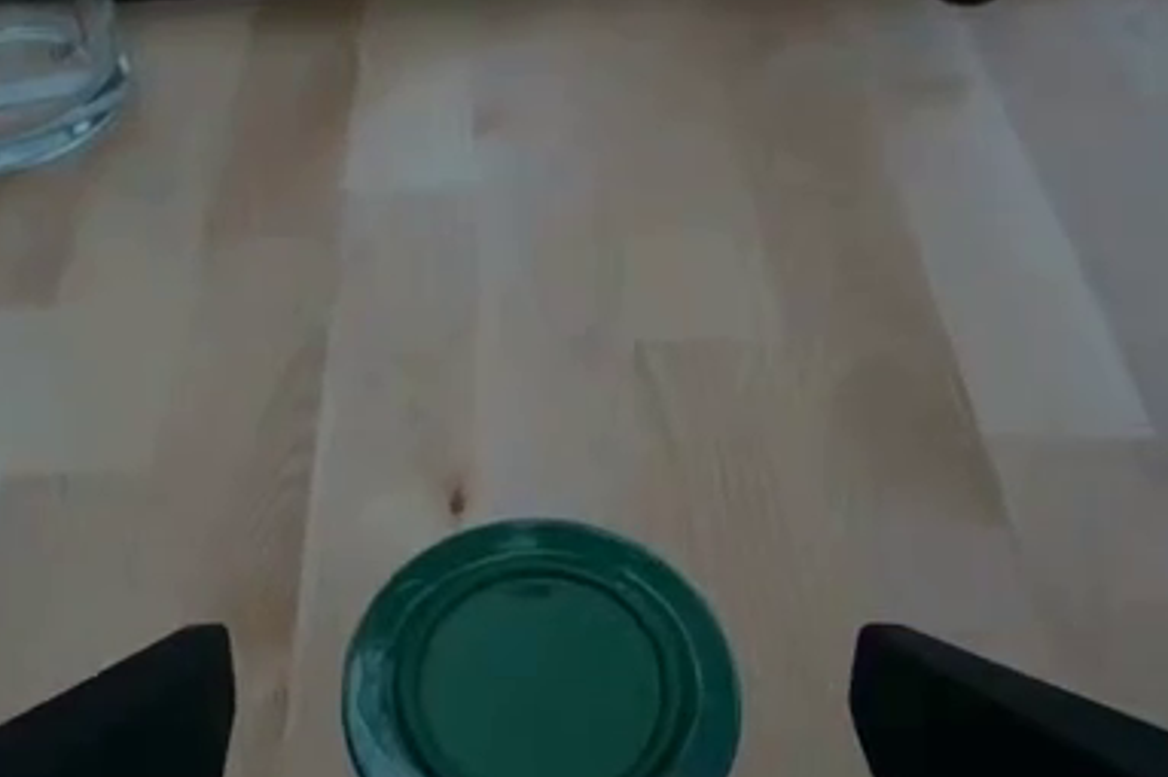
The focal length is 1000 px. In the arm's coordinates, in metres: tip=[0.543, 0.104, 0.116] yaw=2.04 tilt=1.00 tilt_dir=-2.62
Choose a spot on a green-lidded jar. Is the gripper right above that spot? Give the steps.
Green-lidded jar: pixel (538, 705)
Going straight down, the gripper lands at: (546, 671)
Error right in the image ≈ -0.002 m
Error up in the image ≈ -0.004 m
Image right, in the arm's axes = (cos(yaw), sin(yaw)) = (cos(2.04), sin(2.04)) = (-0.452, 0.892)
Image up, in the arm's axes = (-sin(yaw), cos(yaw)) = (-0.892, -0.452)
Move = error right × image right + error up × image up = -0.002 × (-0.452, 0.892) + (-0.004) × (-0.892, -0.452) = (0.004, 0.000) m
New position = tip + move = (0.543, 0.104) + (0.004, 0.000) = (0.547, 0.104) m
Length of the move = √(0.004² + 0.000²) = 0.004 m
Lined up (within 0.02 m)? 0.004 < 0.02, so yes
